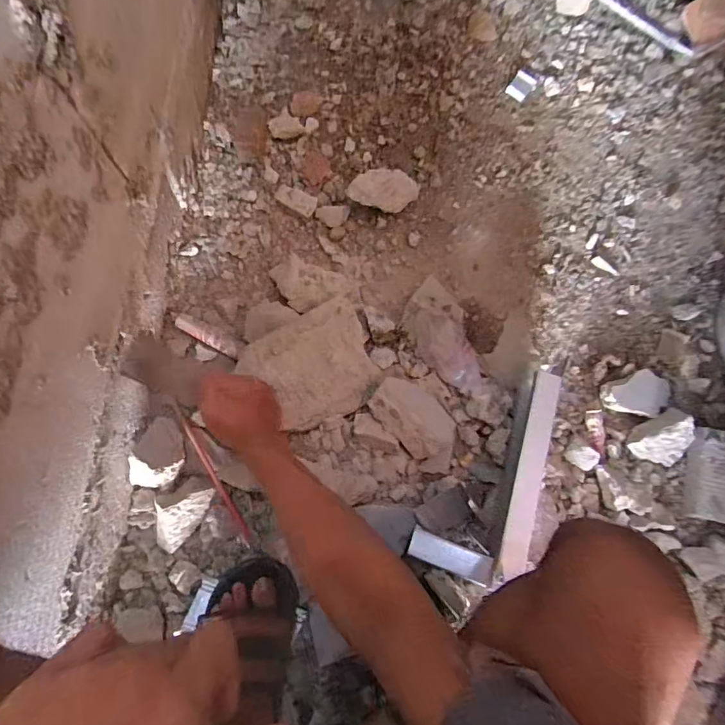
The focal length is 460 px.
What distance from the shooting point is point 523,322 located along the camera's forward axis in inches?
28.77

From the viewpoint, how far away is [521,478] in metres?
0.58

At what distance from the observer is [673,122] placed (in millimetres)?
832

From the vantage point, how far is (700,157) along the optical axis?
0.83 metres

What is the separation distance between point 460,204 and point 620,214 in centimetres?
28.2

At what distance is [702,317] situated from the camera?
75.5 cm

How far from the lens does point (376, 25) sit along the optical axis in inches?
31.34

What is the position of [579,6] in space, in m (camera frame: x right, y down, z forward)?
(0.394, -0.645, 0.835)

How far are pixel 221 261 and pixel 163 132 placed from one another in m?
0.19

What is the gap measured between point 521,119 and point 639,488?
0.65 metres

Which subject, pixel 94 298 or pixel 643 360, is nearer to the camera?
pixel 94 298

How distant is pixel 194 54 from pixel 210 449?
53.8 centimetres

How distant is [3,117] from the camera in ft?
1.04

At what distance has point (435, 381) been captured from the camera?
2.185 feet

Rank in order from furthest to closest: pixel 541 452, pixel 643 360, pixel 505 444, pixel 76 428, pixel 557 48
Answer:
pixel 557 48 > pixel 643 360 > pixel 505 444 > pixel 541 452 > pixel 76 428

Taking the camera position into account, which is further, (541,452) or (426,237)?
(426,237)

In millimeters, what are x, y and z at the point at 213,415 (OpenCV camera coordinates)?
(-163, 59, 506)

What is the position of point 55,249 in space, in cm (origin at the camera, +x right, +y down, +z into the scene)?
(-25.6, -9.3, 38.9)

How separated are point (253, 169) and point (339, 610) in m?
0.65

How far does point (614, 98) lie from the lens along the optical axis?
0.82 metres

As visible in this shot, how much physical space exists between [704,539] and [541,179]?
0.63m

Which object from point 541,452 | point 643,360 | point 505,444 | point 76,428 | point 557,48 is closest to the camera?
point 76,428

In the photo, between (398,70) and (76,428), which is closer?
(76,428)
